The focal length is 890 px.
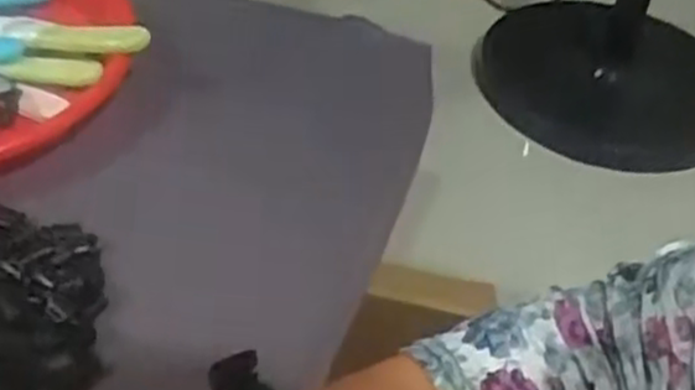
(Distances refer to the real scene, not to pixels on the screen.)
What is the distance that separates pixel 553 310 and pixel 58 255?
9.60 inches

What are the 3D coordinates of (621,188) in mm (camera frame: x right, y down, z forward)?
(437, -11, 1469)

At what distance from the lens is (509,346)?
0.367 metres

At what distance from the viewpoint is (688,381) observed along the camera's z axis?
1.105 ft

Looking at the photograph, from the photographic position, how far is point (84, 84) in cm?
55.9

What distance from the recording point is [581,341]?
1.220ft

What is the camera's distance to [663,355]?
0.346 meters

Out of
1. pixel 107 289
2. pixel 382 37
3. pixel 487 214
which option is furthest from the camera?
pixel 487 214

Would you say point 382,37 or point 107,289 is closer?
point 107,289

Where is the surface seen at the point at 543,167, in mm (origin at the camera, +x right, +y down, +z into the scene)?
(300, -43, 1401)

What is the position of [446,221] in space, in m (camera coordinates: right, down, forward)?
(0.145, 0.038, 1.336)

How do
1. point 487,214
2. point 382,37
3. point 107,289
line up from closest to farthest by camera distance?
point 107,289
point 382,37
point 487,214

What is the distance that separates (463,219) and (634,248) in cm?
36.5

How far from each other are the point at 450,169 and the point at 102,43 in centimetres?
80.3

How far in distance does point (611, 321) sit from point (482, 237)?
3.356 feet

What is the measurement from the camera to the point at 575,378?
1.182ft

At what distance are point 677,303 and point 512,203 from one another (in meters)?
1.054

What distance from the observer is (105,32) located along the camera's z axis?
54.9 centimetres

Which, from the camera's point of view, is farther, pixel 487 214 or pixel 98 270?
pixel 487 214

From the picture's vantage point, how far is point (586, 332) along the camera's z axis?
1.219ft

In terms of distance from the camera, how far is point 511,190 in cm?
137.1
